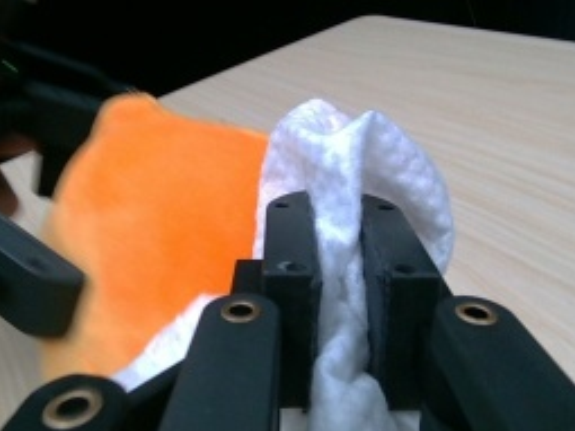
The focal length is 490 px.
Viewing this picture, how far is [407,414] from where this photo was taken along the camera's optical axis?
79 mm

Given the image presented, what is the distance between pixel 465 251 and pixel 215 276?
0.18 m

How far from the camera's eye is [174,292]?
0.12m

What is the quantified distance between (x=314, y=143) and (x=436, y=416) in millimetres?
58

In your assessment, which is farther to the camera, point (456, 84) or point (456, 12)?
point (456, 12)

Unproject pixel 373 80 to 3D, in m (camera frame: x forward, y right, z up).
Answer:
(0.483, 0.085, 0.134)

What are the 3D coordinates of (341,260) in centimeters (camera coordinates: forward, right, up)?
(8.9, 1.0, -0.8)

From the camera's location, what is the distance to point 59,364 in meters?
0.12

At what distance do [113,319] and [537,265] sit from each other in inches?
8.53

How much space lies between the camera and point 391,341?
76 millimetres

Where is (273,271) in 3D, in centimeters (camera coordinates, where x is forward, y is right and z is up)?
(7.4, -0.2, -0.8)

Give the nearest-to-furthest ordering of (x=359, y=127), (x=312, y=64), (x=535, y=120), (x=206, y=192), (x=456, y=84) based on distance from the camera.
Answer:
(x=359, y=127) < (x=206, y=192) < (x=535, y=120) < (x=456, y=84) < (x=312, y=64)

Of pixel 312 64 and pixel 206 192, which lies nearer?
pixel 206 192

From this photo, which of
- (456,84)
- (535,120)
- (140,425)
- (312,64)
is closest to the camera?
(140,425)

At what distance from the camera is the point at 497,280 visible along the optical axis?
0.814 ft

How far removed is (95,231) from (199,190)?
0.03 m

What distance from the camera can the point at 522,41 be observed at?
50.5 cm

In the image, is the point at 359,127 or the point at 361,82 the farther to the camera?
the point at 361,82

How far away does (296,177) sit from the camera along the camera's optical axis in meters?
0.11

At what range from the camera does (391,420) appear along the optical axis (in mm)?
77

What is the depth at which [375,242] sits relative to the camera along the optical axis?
0.08 metres

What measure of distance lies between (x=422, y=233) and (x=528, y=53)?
0.44 meters

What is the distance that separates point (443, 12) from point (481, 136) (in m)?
1.23
